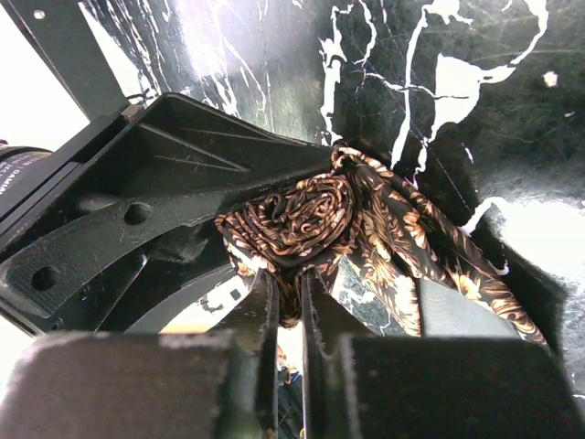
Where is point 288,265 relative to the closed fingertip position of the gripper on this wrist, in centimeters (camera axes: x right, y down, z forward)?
(-0.1, -0.4, -1.9)

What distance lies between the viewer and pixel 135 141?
0.146 m

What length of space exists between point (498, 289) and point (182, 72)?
0.256 meters

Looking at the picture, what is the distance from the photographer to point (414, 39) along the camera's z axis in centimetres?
9.3

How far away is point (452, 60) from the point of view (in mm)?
88

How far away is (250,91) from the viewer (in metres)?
0.191

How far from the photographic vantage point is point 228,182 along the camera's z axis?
13.8cm

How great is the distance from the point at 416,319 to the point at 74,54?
0.402m

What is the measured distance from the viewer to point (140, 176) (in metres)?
0.142

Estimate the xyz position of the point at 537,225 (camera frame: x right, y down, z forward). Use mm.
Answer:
(65, 1, 95)

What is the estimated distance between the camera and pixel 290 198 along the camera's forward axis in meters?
0.142

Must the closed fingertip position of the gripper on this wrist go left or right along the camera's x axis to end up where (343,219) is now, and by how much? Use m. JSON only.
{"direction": "right", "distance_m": 0.020}

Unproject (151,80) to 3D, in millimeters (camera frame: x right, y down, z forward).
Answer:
(-150, -148, 369)

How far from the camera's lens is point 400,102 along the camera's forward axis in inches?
4.31

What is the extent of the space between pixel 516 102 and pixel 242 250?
0.095m

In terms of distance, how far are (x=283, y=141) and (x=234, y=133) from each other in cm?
2.3

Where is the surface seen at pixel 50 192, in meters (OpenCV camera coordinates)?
(-0.082, -0.010, 0.119)

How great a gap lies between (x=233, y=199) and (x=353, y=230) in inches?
2.00

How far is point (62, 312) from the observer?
0.128 meters

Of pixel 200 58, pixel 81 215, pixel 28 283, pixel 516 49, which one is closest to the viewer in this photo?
pixel 516 49

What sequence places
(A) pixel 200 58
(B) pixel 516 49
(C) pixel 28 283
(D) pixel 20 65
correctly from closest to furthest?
(B) pixel 516 49, (C) pixel 28 283, (A) pixel 200 58, (D) pixel 20 65

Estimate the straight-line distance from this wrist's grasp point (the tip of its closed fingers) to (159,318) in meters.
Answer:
0.064

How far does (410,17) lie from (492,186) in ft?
0.164

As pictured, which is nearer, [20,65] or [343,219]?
[343,219]

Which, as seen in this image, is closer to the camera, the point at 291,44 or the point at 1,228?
the point at 1,228

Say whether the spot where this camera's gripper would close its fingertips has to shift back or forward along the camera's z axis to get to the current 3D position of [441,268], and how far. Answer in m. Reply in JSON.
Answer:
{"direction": "back", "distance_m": 0.021}
